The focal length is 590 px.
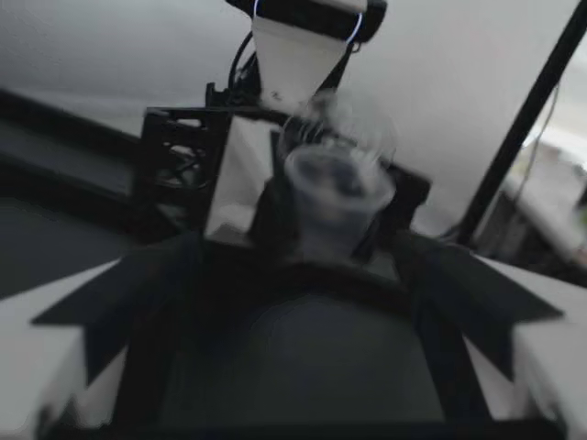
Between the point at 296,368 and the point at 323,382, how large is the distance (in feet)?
0.08

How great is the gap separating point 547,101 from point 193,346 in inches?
21.22

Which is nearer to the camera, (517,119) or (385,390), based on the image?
(385,390)

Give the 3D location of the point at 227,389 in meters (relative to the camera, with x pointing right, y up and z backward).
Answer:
(-0.063, -0.129, -0.438)

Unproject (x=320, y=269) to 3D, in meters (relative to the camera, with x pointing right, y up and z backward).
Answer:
(0.010, -0.057, -0.633)

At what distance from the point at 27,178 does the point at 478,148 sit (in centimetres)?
55.9

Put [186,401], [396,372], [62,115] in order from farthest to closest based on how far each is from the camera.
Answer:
[62,115], [396,372], [186,401]

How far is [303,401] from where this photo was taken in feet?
1.49

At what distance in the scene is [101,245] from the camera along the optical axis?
1.773ft

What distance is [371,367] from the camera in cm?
52.6

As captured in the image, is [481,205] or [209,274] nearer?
[209,274]

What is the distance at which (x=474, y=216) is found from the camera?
0.80 meters

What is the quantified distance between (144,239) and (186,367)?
173 mm

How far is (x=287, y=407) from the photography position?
444mm

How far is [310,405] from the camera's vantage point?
17.90 inches

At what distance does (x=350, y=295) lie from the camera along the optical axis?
0.63 m

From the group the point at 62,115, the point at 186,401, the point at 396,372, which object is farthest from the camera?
the point at 62,115

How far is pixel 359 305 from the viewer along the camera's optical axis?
616 mm

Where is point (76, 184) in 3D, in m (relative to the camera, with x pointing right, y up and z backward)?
(-0.237, 0.032, -0.589)

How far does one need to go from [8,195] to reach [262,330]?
27.5cm

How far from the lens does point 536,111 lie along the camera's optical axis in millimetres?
745

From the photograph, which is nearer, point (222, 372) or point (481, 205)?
point (222, 372)

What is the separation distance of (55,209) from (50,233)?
0.04 m
